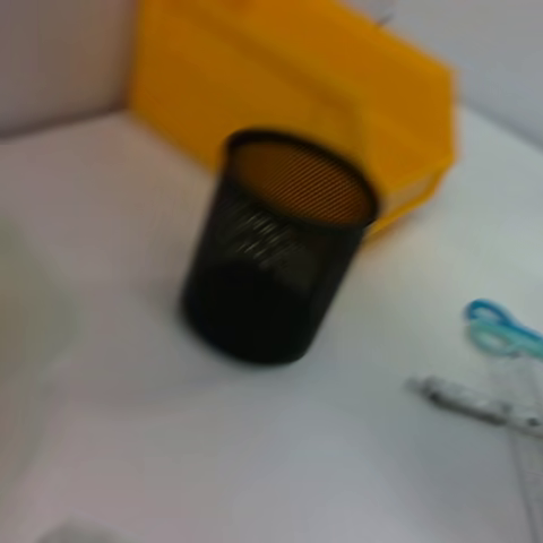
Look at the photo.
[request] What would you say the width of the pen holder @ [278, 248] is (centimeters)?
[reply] 7.4
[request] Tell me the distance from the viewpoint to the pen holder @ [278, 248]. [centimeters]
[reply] 31.9
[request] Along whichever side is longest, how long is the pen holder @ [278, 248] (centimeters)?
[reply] 12.2
